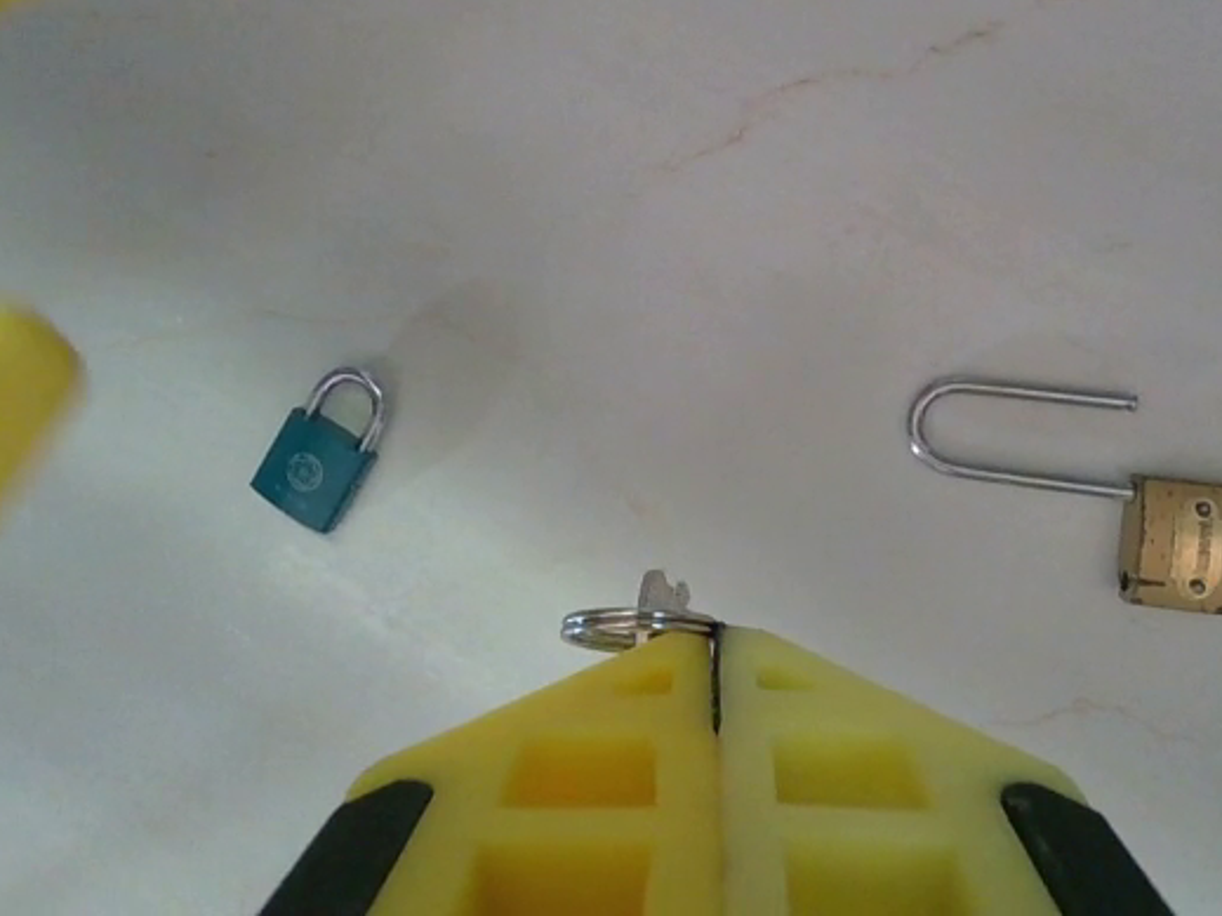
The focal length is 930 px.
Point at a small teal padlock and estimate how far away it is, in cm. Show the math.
Pixel: (314, 469)
Endpoints: (287, 515), (368, 374)
Apparent size = sqrt((368 - 287)**2 + (515 - 374)**2) = 163 px
Real size ~ 4.1 cm
Depth = focal length * real size / apparent size = 930 * 4.1 / 163 = 23.4 cm
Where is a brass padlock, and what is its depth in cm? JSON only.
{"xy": [1192, 540], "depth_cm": 20.9}
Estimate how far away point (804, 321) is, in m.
0.23
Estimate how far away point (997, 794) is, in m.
0.06
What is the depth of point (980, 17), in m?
0.22
